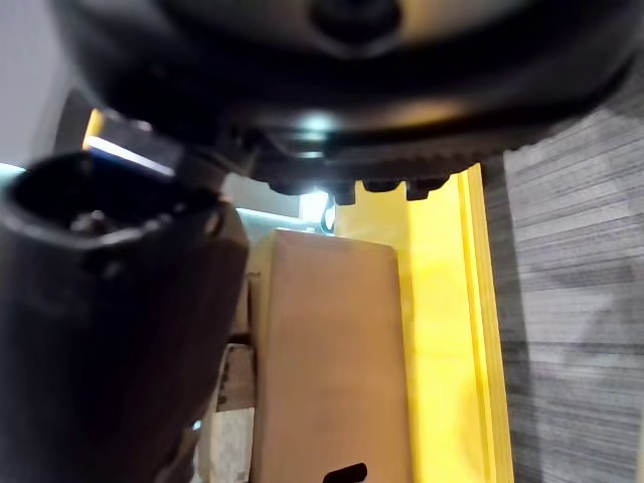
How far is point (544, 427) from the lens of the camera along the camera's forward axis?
64.9 cm

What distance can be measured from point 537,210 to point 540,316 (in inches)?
9.51

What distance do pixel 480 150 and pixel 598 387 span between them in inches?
30.04

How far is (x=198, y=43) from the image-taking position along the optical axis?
42 mm

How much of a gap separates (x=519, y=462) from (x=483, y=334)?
37.3cm

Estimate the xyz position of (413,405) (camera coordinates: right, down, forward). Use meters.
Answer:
(0.176, 0.330, 0.651)

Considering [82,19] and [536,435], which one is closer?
[82,19]

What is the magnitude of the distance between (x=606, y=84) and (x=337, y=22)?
1.82 inches

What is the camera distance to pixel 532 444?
0.664 m

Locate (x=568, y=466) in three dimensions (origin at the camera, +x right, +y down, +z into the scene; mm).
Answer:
(475, 433, 605)

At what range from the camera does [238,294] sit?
0.067 m

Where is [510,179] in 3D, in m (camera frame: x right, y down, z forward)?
(0.460, -0.177, 0.779)

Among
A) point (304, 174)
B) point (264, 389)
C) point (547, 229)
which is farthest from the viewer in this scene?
point (547, 229)

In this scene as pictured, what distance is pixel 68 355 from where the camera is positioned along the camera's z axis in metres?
0.040

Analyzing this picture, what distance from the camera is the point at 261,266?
57.0cm

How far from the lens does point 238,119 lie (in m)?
0.052

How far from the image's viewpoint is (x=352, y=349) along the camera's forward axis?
62.2 cm

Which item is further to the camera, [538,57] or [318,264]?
[318,264]

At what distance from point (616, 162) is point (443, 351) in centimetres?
50.7

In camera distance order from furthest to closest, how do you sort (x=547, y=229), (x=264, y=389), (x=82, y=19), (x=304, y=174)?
(x=547, y=229) > (x=264, y=389) > (x=304, y=174) > (x=82, y=19)

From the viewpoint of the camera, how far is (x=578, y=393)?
0.607m

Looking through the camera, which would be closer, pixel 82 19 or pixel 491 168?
pixel 82 19

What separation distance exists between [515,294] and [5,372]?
2.800ft
